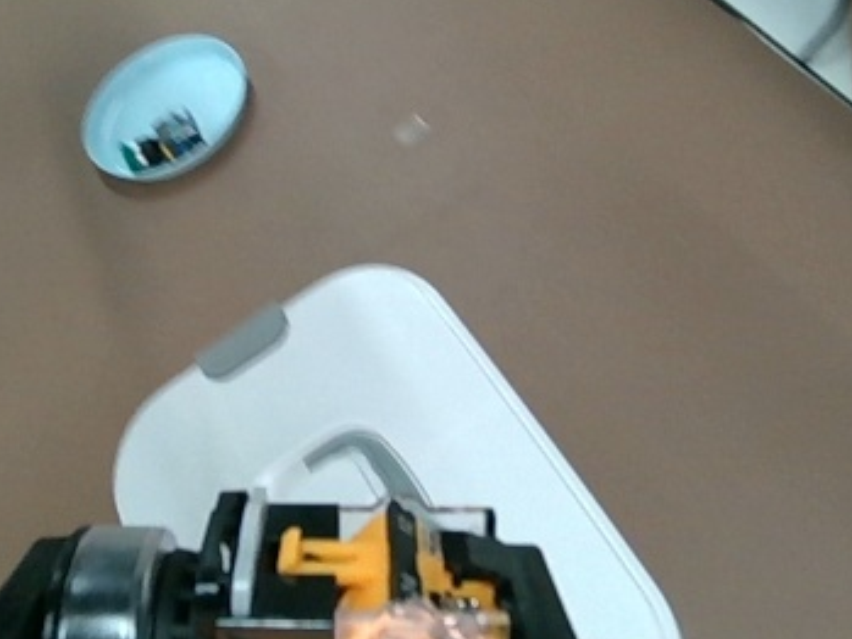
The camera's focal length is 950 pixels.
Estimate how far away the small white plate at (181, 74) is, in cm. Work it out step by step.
True size ≈ 18.3 cm
Opposite edges: (104, 169), (229, 45)
Size in pixels = √((229 - 104)² + (169 - 45)²) = 176 px
Depth = focal length × true size / size in pixels = 950 × 18.3 / 176 = 98.8 cm
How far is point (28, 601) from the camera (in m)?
0.131
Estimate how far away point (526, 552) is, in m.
0.149
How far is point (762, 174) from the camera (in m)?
0.731
